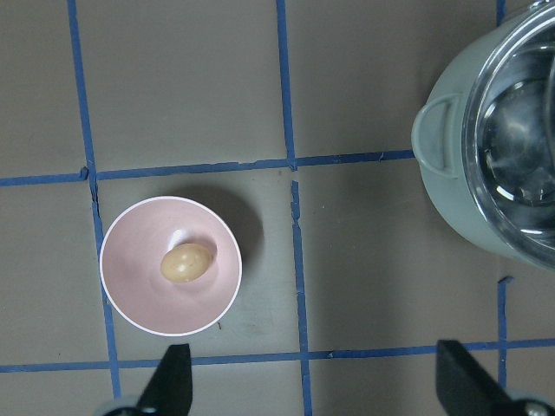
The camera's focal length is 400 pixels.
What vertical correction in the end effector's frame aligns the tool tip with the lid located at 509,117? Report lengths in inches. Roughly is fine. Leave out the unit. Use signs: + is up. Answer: +5
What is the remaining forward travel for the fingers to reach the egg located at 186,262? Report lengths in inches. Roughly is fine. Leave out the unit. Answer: 11
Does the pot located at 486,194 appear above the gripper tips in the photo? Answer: yes
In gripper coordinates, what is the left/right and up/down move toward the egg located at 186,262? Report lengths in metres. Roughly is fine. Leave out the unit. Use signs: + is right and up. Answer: [-0.12, -0.03]
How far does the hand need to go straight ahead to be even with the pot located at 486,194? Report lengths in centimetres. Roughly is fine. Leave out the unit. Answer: 18
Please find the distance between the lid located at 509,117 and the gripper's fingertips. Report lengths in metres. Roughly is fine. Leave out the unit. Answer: 0.36
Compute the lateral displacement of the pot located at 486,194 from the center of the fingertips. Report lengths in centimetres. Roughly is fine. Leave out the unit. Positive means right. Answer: +16
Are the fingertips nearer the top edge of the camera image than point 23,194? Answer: no
